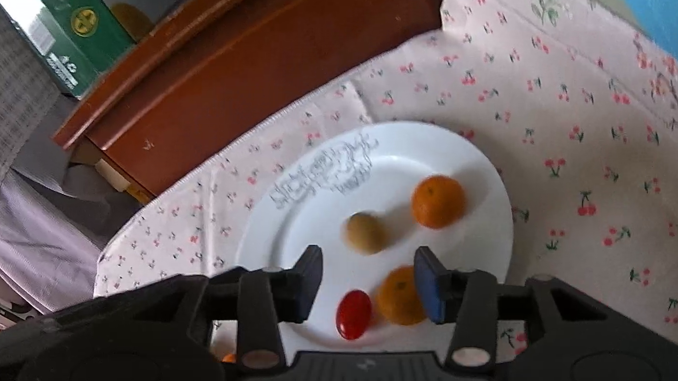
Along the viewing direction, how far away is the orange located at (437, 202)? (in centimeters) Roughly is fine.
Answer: Roughly 20cm
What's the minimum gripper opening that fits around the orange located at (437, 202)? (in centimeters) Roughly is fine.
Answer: Roughly 3cm
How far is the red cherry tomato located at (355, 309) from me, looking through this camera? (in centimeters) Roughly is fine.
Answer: Roughly 19cm
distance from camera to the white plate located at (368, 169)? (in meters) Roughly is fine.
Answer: Roughly 0.28m
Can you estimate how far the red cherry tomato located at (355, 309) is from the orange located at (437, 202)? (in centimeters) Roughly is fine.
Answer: Roughly 8cm
